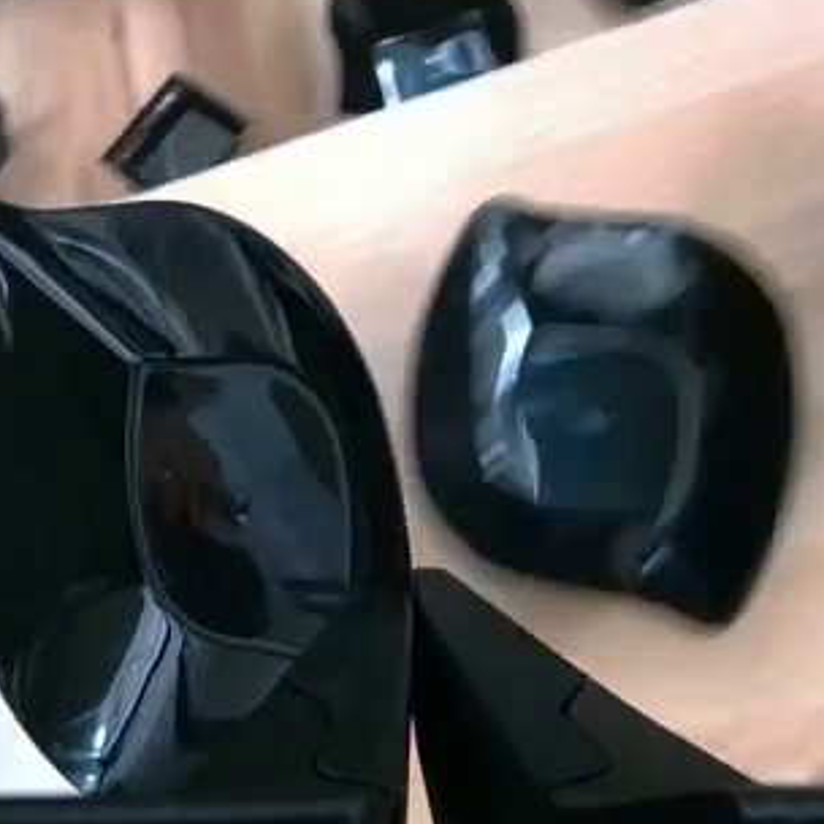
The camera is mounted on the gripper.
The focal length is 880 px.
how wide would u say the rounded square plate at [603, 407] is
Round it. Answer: I'd put it at 8 cm.
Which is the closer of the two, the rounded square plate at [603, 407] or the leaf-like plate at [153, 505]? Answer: The nearer one is the leaf-like plate.
